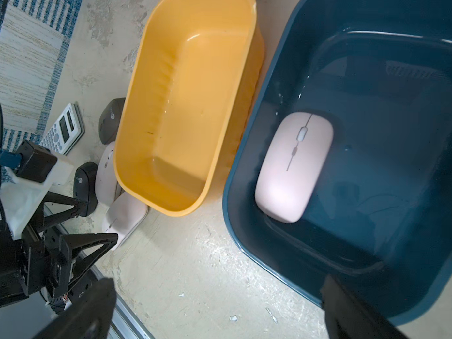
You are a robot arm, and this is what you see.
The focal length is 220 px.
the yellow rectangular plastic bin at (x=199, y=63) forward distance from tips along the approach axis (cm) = 29.3
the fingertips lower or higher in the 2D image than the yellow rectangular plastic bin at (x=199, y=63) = lower
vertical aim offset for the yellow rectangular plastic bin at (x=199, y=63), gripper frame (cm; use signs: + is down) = -7.6
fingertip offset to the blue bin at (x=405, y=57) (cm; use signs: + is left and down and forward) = [-17.4, -8.5, +16.8]
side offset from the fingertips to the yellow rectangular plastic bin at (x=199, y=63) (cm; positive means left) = +3.1
